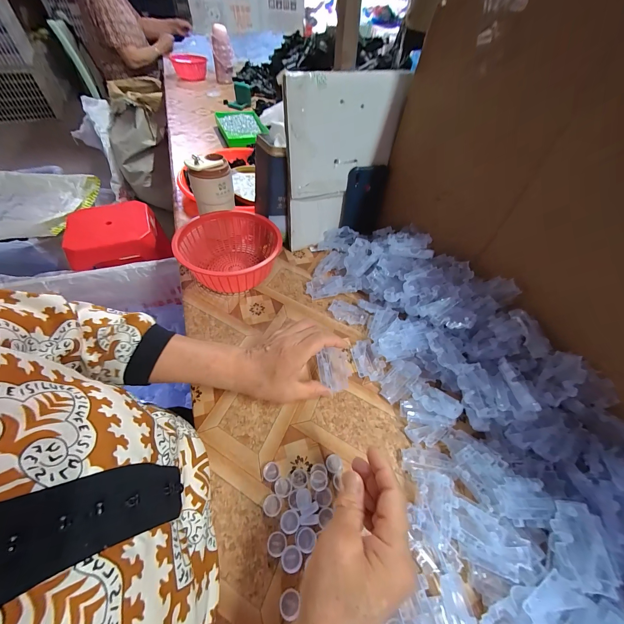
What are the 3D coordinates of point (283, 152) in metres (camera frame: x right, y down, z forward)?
(-0.049, -0.270, 0.450)

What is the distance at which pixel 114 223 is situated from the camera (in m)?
1.003

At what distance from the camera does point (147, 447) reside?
0.722ft

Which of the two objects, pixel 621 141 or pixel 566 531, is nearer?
pixel 566 531

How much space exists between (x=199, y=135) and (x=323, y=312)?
86.1cm

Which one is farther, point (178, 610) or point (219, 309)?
point (219, 309)

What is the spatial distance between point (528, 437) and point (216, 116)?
128.7 cm

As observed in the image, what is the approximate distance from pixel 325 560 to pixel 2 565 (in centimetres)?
17.8

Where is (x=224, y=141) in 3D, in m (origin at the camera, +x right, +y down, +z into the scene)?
(-0.309, -0.599, 0.934)

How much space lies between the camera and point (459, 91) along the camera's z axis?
0.372m

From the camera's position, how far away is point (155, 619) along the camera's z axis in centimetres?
16.4

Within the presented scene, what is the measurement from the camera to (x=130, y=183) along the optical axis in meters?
1.711

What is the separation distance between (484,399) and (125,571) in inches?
15.36

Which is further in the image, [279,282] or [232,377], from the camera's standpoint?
[279,282]

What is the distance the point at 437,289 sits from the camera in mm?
422

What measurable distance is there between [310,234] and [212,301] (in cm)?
24.8

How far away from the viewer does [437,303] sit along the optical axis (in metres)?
0.404

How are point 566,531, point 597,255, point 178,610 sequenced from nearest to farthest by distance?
point 178,610 < point 566,531 < point 597,255

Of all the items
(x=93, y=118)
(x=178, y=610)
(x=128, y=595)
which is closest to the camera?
(x=128, y=595)

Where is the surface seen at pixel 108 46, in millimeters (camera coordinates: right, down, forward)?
(-1222, -1592, 1590)

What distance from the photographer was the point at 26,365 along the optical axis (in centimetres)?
19.2

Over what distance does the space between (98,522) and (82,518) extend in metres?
0.010

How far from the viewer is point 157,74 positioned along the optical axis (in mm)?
1713
